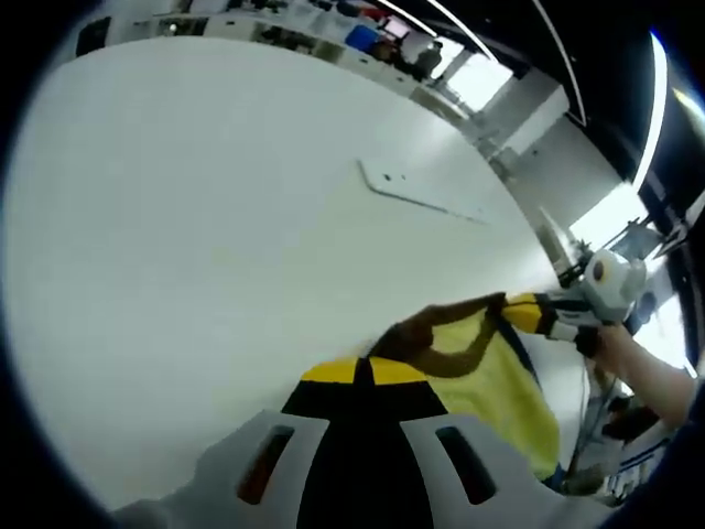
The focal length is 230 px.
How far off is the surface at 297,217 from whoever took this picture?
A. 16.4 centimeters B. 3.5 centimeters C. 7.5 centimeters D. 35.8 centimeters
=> A. 16.4 centimeters
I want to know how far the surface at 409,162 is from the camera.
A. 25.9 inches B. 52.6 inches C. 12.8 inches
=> C. 12.8 inches
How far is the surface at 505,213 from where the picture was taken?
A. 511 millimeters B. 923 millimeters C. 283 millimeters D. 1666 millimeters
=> A. 511 millimeters
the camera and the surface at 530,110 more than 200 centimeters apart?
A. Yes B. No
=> A. Yes
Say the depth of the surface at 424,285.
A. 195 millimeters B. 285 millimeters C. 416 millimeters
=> A. 195 millimeters
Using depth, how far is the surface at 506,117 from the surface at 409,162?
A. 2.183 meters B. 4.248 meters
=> B. 4.248 meters
